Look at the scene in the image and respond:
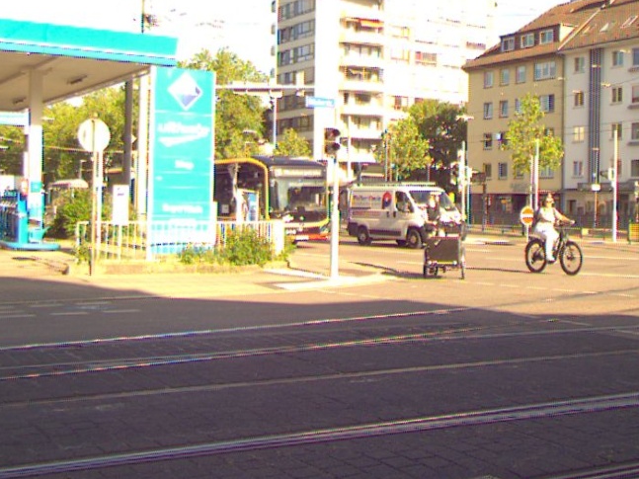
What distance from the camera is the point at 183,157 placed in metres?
19.9

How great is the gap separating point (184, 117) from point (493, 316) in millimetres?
10370

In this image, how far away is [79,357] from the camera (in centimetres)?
818

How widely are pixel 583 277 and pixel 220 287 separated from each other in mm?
6676

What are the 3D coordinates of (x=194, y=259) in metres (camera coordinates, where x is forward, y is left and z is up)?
(18.93, 2.45, -0.37)

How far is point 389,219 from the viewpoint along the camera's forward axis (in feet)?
115

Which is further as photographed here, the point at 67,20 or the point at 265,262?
the point at 67,20

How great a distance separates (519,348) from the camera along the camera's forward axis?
8833 mm

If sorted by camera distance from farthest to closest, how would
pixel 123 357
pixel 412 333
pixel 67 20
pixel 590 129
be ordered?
pixel 590 129
pixel 67 20
pixel 412 333
pixel 123 357

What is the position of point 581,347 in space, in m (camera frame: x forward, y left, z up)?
(8.96, -2.40, -0.95)

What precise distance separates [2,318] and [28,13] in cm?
1302

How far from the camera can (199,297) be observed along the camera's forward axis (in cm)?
1385

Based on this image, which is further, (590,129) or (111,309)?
(590,129)

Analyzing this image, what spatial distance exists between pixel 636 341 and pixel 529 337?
1.01 m

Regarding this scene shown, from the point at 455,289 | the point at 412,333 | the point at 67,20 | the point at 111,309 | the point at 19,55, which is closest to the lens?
the point at 412,333

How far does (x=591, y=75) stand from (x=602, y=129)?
437 cm

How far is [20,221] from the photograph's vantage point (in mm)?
25324

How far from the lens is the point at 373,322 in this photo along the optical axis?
10693 mm

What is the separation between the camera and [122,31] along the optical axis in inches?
919

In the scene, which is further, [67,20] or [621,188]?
[621,188]

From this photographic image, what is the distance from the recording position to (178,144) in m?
19.8

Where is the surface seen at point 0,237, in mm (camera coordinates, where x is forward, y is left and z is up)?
(25292, 8310, 68)

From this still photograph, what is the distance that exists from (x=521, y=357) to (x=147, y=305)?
19.3 feet
